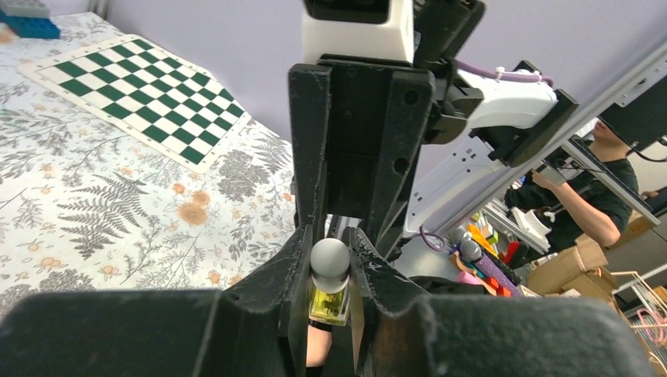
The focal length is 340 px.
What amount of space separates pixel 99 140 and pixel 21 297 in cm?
27.4

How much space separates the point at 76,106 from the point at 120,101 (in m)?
0.08

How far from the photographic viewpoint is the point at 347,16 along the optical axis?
0.547ft

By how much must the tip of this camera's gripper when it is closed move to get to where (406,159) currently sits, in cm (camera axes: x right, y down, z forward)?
(3.8, -3.5, 1.9)

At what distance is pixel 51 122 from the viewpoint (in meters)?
0.51

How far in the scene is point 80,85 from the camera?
0.60 meters

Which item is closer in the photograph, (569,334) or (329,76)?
(569,334)

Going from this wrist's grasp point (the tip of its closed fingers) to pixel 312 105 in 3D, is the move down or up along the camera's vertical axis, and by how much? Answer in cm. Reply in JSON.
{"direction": "up", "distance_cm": 6.2}

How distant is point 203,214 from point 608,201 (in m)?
1.44

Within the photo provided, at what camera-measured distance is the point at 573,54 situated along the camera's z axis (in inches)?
26.87

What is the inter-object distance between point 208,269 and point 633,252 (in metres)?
4.99

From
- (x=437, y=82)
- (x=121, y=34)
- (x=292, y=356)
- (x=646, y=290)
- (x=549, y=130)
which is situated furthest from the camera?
(x=646, y=290)

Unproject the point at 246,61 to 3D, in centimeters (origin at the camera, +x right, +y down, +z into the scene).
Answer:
(-21.4, -31.6, 81.6)

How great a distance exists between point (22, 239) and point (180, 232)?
17.8 centimetres

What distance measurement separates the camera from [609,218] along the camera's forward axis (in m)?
1.26

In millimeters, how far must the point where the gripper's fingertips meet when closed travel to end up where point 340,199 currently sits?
70

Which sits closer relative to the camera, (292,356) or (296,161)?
(292,356)

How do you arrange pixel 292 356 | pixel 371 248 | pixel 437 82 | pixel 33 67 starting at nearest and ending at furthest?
pixel 292 356 < pixel 371 248 < pixel 437 82 < pixel 33 67

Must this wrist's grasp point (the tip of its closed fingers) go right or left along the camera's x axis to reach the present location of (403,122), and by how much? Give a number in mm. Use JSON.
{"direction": "right", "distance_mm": 36}

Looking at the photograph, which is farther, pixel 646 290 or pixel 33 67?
pixel 646 290

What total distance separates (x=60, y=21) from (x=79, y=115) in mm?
293

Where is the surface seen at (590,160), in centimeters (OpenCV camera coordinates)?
(68.3, -8.4, 89.5)

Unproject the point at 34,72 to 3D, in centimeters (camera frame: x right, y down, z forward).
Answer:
(-50.2, -19.9, 55.8)

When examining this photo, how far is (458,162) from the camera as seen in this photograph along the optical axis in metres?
0.53

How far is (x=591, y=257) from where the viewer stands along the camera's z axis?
2735mm

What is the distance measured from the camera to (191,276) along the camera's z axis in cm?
47.5

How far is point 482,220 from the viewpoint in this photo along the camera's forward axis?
1267 mm
